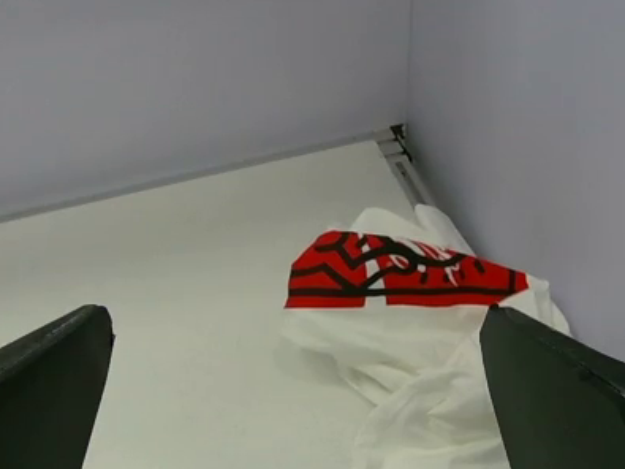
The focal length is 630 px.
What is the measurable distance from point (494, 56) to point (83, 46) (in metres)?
0.417

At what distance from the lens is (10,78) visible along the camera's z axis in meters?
0.652

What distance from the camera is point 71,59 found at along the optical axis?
0.656 metres

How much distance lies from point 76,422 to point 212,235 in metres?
0.592

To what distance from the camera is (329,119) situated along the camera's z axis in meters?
0.801

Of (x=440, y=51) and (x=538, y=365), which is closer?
(x=538, y=365)

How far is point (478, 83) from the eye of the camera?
0.592 meters

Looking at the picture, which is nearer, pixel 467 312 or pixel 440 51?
pixel 467 312

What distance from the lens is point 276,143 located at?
80.5 centimetres

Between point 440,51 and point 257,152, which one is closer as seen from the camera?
point 440,51

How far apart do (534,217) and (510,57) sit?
5.45 inches

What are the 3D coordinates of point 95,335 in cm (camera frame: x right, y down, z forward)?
(-4.9, 2.3, 13.9)

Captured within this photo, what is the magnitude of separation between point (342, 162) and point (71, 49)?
1.119 ft

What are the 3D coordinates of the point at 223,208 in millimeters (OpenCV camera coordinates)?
(-106, -31, 744)

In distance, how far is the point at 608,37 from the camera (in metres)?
0.408

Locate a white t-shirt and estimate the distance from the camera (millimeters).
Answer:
[424,377], 532 millimeters

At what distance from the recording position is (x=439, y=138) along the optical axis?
718 millimetres

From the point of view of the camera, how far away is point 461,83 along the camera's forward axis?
630 millimetres
